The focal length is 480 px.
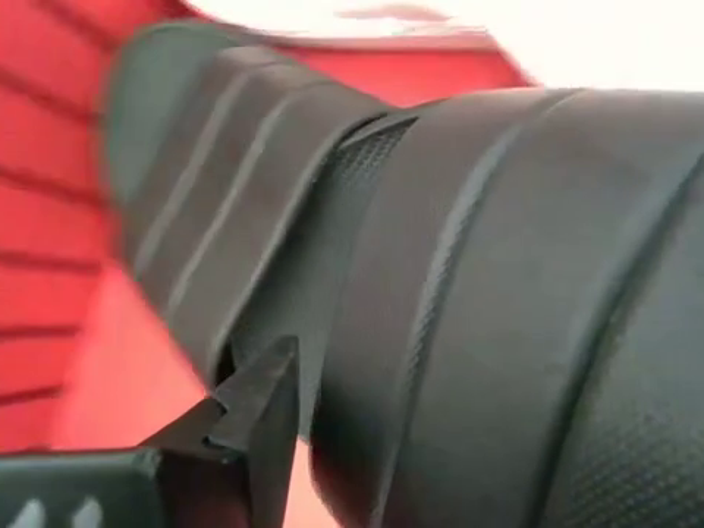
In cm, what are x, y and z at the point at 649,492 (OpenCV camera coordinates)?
(3.4, 2.6, 5.4)

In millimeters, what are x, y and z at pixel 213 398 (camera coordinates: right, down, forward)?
(-21, 20, 71)

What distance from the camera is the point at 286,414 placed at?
8.1cm

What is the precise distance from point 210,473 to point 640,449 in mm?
49

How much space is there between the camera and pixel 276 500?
0.252 ft

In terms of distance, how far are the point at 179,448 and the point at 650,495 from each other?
0.05 meters

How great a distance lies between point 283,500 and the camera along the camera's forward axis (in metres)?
0.08

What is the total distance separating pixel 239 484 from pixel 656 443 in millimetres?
49

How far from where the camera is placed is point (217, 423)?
2.50 inches

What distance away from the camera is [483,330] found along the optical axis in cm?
7.4

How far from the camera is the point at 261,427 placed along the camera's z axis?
0.213ft

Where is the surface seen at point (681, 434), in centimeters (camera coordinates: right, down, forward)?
(3.8, 2.0, 5.5)

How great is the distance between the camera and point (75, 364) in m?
0.22

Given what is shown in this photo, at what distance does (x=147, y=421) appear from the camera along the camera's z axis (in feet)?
0.64

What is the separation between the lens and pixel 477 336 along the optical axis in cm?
7.4
